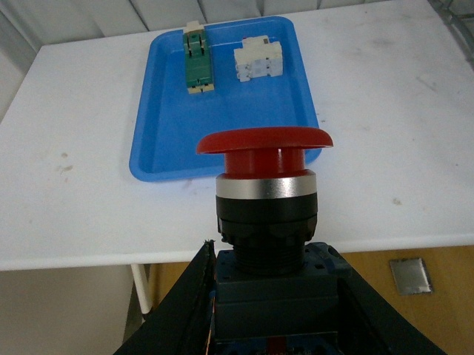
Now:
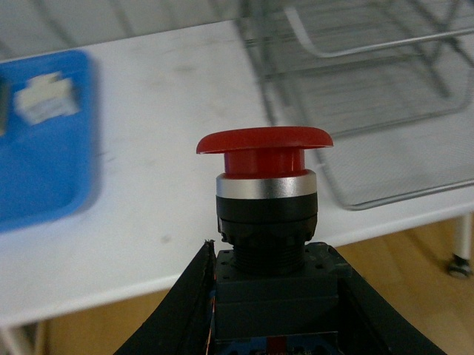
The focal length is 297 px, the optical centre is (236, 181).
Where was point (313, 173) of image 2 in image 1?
moved
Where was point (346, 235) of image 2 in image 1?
[432, 236]
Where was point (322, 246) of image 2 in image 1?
on the gripper
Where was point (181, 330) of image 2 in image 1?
on the gripper
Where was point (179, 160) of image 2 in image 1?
hidden
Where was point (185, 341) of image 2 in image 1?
on the gripper
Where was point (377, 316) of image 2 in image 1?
on the gripper
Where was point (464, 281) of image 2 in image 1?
out of view
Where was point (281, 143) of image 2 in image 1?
on the gripper
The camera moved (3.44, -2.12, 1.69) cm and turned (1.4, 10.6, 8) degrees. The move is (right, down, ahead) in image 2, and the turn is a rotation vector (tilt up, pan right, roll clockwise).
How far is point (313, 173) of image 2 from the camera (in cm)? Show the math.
Match in image 1: it moved, so can't triangulate
Depth by eye ≈ 8.3 cm
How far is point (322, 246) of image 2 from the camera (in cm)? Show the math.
Match in image 1: it moves with the camera, so can't triangulate
Depth by eye ≈ 9.5 cm
